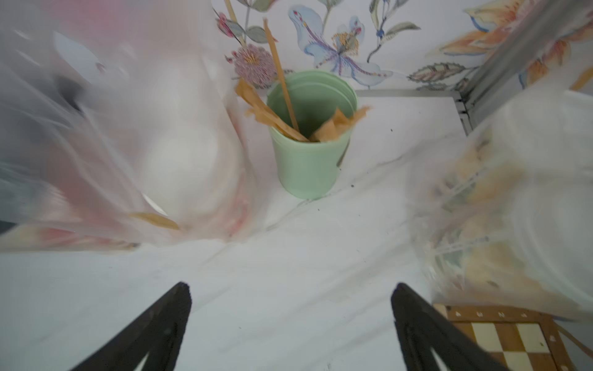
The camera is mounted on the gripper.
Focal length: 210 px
Determine the axial distance between the fingertips and the corner bag at pixel <513, 208>. Report lengths in m. Reply in plain English.
Answer: I'd say 0.102 m.
Where's the corner bag at pixel <513, 208> relative to the claw, left or right? Reply in plain English.
Answer: Right for the corner bag at pixel <513, 208>.
